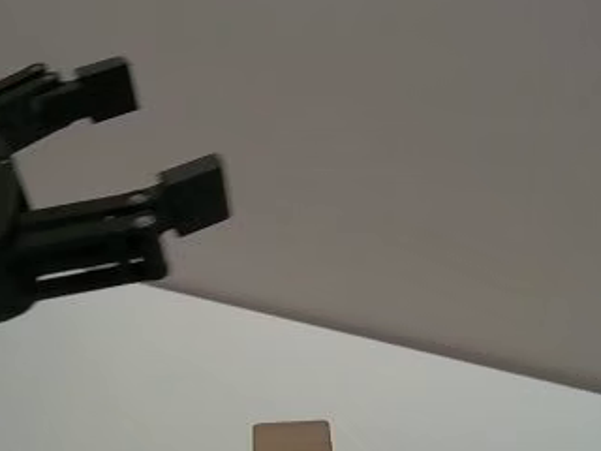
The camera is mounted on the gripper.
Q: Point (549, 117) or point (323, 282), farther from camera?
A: point (323, 282)
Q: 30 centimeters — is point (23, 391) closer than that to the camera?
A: no
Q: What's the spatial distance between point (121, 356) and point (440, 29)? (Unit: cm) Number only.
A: 29.7
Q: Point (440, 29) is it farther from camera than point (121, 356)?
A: no
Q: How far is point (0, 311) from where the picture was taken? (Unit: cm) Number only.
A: 19.6
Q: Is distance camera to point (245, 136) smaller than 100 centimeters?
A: yes
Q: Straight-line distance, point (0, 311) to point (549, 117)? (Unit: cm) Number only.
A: 28.4
